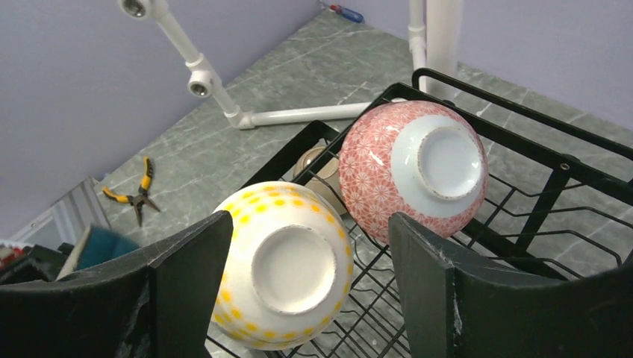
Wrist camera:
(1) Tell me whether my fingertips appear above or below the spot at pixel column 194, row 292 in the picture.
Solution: In the picture, the fingertips are above the spot at pixel column 194, row 292.
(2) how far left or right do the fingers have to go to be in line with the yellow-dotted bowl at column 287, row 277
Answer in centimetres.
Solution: Something like 1.5 centimetres to the left.
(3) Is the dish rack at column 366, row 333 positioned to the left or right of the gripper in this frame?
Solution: Right, as far as I can tell.
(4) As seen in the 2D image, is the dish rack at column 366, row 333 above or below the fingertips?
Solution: In the 2D image, the dish rack at column 366, row 333 is below the fingertips.
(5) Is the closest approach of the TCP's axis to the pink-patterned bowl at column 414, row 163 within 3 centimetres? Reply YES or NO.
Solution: NO.
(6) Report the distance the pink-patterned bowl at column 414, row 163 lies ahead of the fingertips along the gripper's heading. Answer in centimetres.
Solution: 5.4 centimetres ahead.
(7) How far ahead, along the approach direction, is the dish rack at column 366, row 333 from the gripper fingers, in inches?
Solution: Roughly 1.3 inches ahead of the tips.
